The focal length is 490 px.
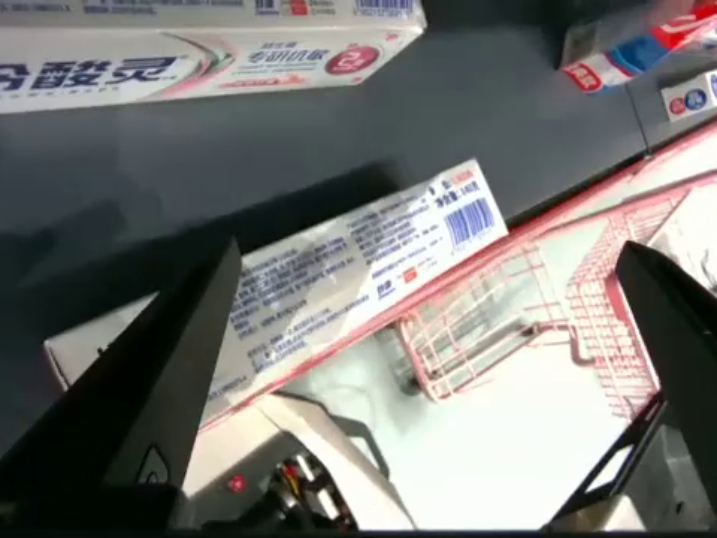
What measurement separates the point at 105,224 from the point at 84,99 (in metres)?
0.047

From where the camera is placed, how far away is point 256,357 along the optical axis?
16.6 centimetres

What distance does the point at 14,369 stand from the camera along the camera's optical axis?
182 millimetres

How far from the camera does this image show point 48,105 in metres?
0.187

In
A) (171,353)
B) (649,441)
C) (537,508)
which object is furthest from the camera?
(537,508)

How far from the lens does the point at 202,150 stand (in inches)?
8.65

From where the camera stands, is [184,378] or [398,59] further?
[398,59]

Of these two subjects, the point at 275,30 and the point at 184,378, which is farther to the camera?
the point at 275,30

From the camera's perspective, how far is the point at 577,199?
39.0 cm

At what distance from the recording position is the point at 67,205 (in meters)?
0.194

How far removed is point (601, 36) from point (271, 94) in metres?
0.270

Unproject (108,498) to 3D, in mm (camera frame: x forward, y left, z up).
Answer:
(64, 32, -29)

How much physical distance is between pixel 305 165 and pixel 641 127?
15.43 inches

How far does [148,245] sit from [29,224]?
0.041m

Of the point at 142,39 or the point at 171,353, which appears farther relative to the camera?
the point at 142,39

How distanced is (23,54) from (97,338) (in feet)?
0.279

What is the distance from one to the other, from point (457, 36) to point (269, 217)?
18.8 centimetres

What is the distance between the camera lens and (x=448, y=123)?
30.5cm

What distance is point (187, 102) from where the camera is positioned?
21.9cm

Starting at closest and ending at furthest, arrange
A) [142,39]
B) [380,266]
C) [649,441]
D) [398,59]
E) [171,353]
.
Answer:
[171,353]
[142,39]
[380,266]
[398,59]
[649,441]

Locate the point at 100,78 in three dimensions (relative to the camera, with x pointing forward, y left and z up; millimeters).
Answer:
(177, 89, 66)

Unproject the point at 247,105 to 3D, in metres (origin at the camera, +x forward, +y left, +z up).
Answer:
(0.233, 0.051, 0.076)

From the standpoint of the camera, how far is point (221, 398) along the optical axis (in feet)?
0.524
